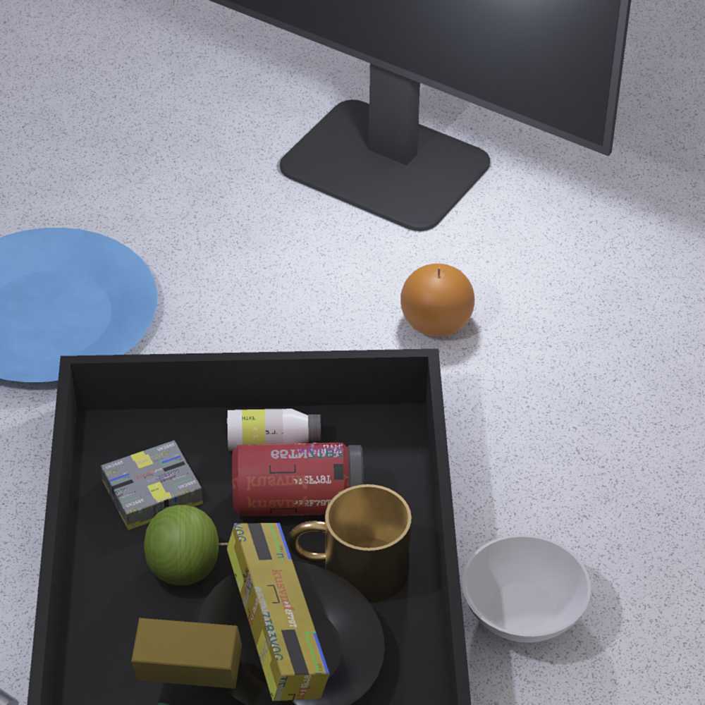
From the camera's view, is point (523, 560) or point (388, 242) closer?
point (523, 560)

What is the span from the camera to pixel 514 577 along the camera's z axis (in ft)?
6.53

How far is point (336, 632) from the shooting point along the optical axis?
6.299 feet

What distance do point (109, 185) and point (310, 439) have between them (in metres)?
0.50

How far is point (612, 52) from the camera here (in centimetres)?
213.8

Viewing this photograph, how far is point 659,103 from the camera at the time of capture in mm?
2543

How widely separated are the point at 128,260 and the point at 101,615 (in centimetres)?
49.6

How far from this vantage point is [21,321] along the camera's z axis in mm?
2249

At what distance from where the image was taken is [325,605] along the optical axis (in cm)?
193.5

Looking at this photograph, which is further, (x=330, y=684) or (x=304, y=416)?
(x=304, y=416)

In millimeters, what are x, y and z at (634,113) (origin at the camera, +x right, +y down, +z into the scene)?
(357, -301, 2528)

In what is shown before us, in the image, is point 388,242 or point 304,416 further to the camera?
point 388,242

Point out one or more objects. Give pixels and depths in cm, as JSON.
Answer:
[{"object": "jar", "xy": [292, 477], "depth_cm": 200.3}, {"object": "mug", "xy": [364, 528], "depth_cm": 201.8}]

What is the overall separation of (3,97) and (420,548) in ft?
2.94

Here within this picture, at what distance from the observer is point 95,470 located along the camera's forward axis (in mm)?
2095

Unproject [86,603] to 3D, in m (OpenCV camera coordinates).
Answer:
(-0.262, 0.248, 1.971)

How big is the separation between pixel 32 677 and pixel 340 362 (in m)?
0.50

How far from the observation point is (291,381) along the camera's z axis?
7.005 ft
